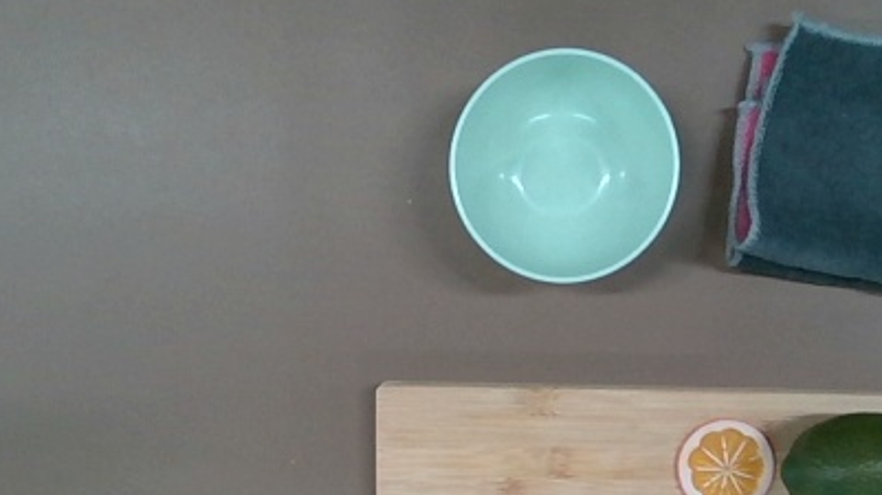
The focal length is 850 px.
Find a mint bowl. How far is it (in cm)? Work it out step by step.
Location: (564, 148)
Opposite edges: (564, 49), (564, 282)
Span in the image = 282 - 49 = 233 px
Physical span ~ 12.1 cm
Distance = focal length * physical span / span in the image = 850 * 12.1 / 233 = 44.1 cm
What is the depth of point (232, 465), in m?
0.527
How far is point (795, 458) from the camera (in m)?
0.472
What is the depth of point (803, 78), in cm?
47.1
